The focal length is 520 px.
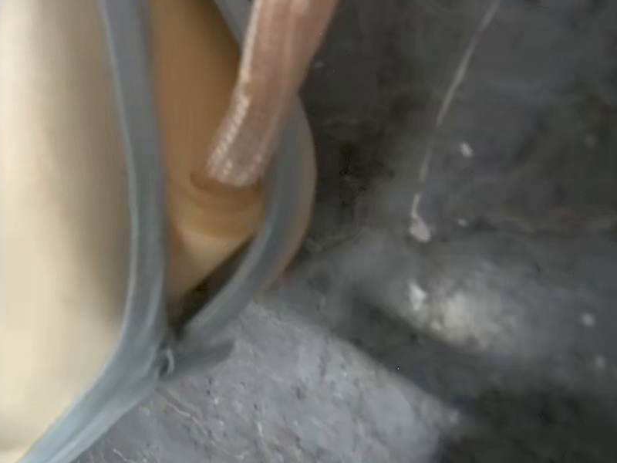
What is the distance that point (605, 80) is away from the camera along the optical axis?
0.077m

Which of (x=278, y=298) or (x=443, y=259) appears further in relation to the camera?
(x=278, y=298)

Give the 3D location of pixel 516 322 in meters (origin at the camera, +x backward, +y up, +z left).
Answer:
(-0.091, -0.014, -0.033)

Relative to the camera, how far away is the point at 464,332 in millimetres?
97

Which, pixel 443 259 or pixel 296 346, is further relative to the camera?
pixel 296 346

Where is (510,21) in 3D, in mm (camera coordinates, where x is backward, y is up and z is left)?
(-81, 29, -28)

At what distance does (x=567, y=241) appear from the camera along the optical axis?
0.084 meters

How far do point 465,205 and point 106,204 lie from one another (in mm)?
59

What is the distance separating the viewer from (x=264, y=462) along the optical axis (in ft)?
0.453

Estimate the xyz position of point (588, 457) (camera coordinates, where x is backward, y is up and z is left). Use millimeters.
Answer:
(-90, -33, -43)

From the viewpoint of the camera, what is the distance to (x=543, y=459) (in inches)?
3.71

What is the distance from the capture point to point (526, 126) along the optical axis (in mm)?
83

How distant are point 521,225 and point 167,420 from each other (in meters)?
0.123

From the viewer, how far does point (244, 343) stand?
0.131 meters

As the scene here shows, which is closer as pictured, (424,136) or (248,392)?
(424,136)

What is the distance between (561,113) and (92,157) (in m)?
0.069

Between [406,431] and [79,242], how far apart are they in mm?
73

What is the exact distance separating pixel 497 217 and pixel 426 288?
0.018m

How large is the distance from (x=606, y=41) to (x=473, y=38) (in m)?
0.017

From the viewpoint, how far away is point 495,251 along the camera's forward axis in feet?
0.297

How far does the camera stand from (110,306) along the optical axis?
76 mm
